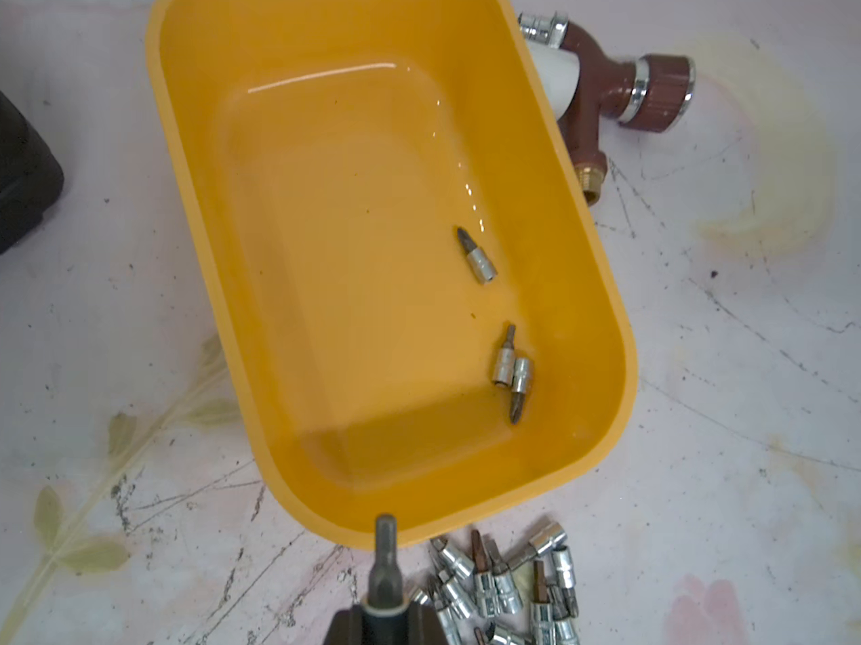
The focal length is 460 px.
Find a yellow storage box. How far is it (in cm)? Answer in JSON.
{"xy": [192, 190], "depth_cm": 17.4}
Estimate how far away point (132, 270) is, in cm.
23.1
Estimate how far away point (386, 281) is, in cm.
24.9
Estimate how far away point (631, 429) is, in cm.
26.2
